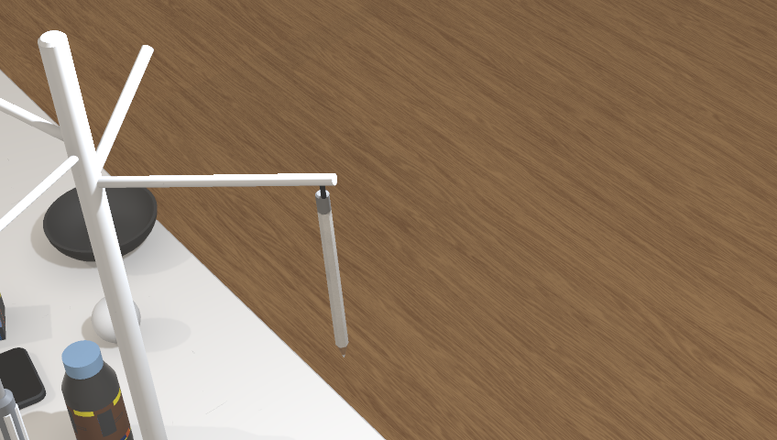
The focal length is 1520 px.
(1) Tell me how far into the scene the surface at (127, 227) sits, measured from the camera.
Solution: 4.8 ft
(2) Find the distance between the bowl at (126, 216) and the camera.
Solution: 4.8 ft
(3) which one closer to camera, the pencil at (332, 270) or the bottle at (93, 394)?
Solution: the pencil
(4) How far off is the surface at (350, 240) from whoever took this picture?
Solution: 8.3 ft
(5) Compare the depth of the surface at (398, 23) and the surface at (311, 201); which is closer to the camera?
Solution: the surface at (311, 201)
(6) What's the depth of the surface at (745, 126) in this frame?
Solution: 8.8 ft
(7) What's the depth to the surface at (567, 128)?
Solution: 8.9 ft
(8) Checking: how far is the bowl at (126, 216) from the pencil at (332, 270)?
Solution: 2.0 ft
